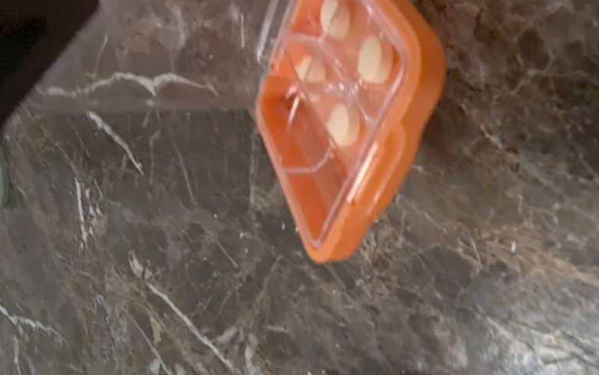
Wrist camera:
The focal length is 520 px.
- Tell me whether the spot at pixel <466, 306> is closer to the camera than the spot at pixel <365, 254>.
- Yep
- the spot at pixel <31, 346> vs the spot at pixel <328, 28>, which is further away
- The spot at pixel <31, 346>, by depth.
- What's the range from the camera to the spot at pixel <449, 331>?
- It's roughly 16 centimetres from the lens.
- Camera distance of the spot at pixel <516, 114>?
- Approximately 13 centimetres.
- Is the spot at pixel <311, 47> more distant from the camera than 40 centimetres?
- Nope
